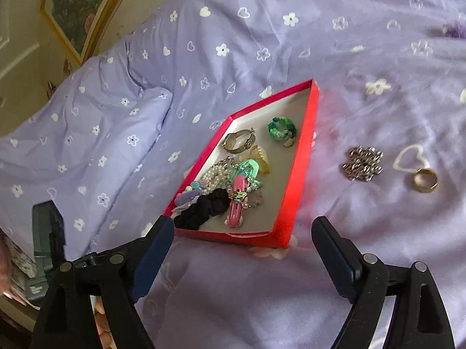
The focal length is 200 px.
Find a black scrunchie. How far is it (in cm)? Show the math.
Pixel: (204, 211)
Edge pixels: (195, 200), (208, 220)
Size in pixels = √((208 - 195)² + (220 - 200)²) = 24 px
Actual size ≈ 3.1 cm
Distance = focal length · actual size / size in pixels = 200 · 3.1 / 24 = 25.8 cm
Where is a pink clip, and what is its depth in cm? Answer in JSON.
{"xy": [237, 206], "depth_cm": 21.5}
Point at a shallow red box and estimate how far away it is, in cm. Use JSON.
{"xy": [298, 167], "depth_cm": 18.7}
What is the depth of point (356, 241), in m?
0.114
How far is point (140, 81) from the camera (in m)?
0.839
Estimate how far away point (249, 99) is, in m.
0.487
